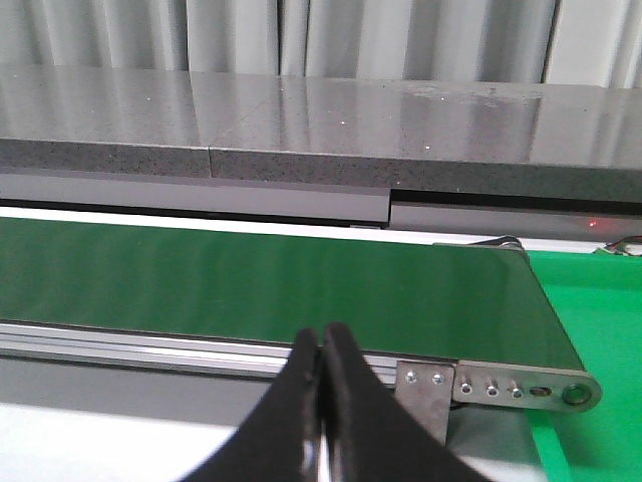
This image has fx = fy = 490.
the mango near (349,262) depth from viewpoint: not visible
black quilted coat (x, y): black quilted coat not found
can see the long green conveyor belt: yes
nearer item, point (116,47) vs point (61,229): point (61,229)
